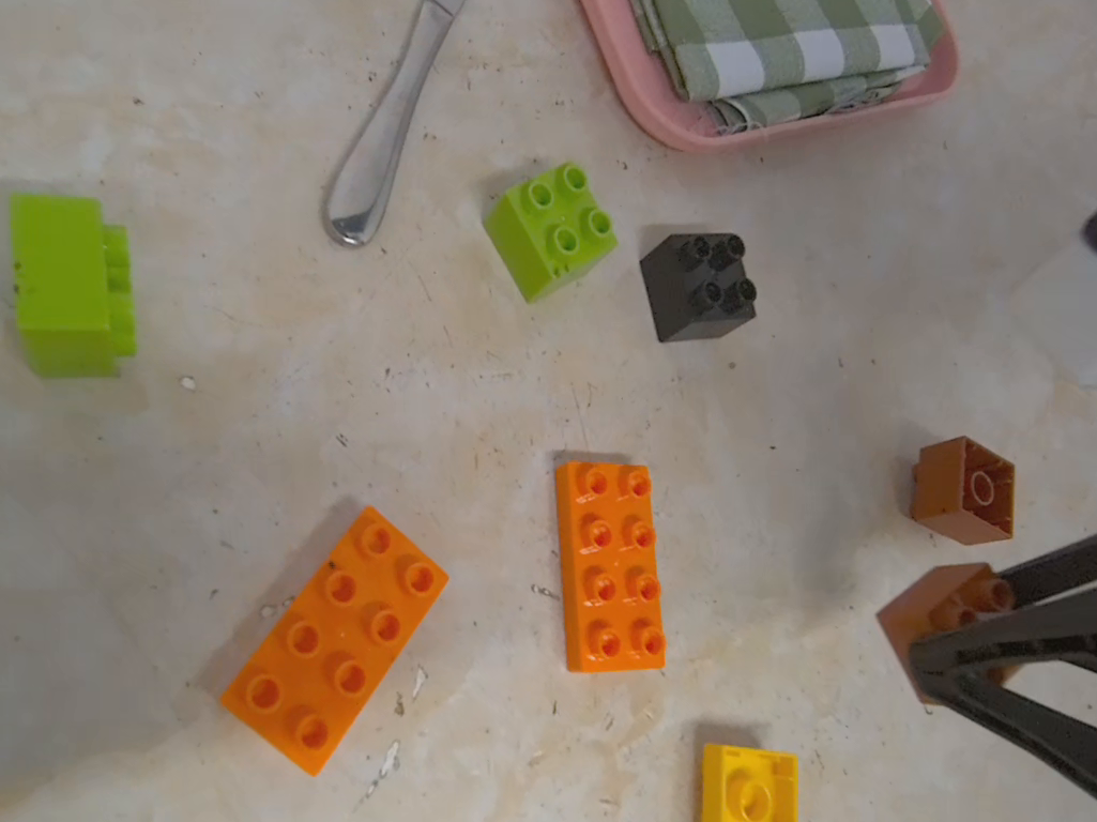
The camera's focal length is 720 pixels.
width across the brown brick located at (x=961, y=489) - 0.04 m
nearer item, the brown brick located at (x=961, y=489) vs the knife located at (x=402, y=102) - the knife
range to the yellow brick located at (x=750, y=803) - 0.23 m
